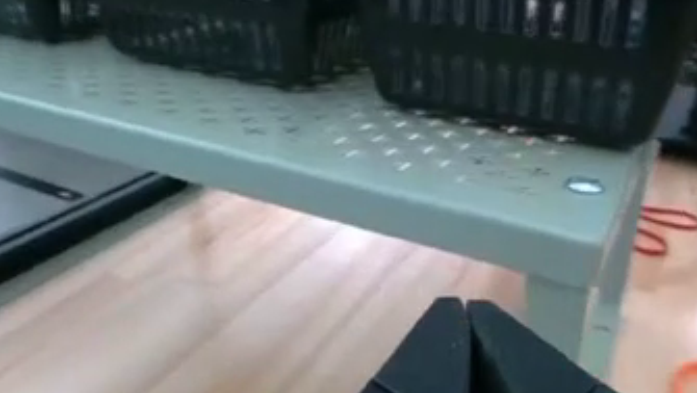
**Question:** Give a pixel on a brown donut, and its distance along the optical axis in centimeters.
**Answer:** There isn't a brown donut in this view.

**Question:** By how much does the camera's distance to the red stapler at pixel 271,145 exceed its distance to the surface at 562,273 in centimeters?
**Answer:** I can't see the red stapler here.

**Question:** What's farther from the viewpoint: the surface at 635,369 or the surface at 648,136?
**Answer:** the surface at 635,369

**Question:** Find the distance between the surface at 86,273 and the surface at 521,373. I need it in centimeters.
**Answer:** 38.5 centimetres

